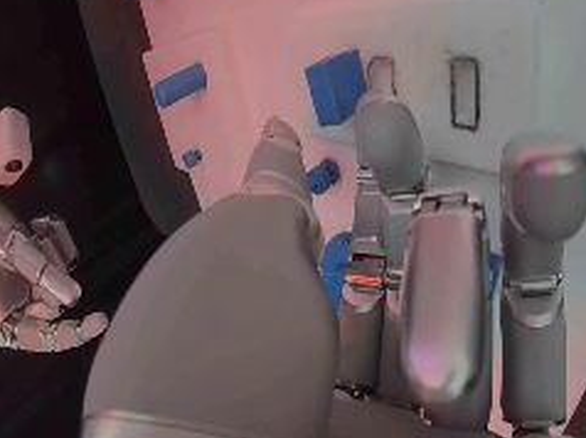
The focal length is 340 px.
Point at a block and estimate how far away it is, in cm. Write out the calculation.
Location: (336, 84)
Edge pixels: (311, 95), (366, 82)
Size in the image = sqrt((366 - 311)**2 + (95 - 82)**2) = 57 px
True size ~ 2.5 cm
Depth = focal length * true size / size in the image = 340 * 2.5 / 57 = 14.9 cm
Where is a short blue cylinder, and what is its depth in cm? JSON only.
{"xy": [190, 79], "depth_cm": 21.7}
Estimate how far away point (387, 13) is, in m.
0.126
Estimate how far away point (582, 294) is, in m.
0.120
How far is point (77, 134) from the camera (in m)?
0.708
